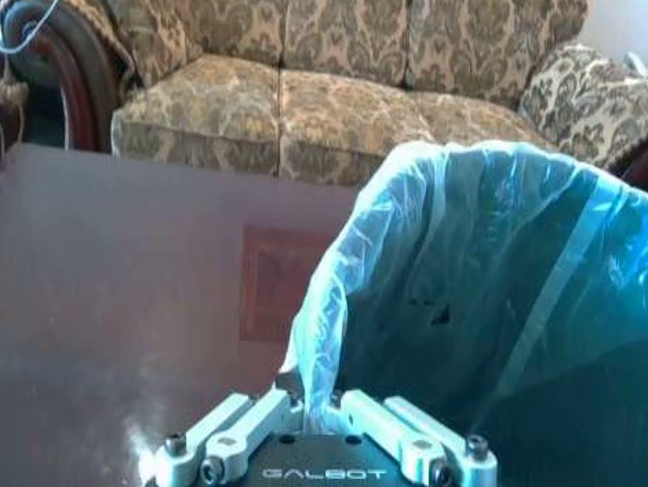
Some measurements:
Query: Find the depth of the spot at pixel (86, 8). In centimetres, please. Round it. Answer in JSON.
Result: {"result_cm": 128}
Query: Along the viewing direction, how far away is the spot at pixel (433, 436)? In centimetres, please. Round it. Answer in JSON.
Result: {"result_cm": 13}
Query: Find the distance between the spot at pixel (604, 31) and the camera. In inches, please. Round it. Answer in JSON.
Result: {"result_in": 92}
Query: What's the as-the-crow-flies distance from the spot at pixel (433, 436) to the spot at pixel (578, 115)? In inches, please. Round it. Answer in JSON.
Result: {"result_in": 75}
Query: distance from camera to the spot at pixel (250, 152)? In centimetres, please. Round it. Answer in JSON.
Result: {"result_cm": 140}
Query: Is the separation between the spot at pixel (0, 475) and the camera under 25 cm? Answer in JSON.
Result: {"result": false}
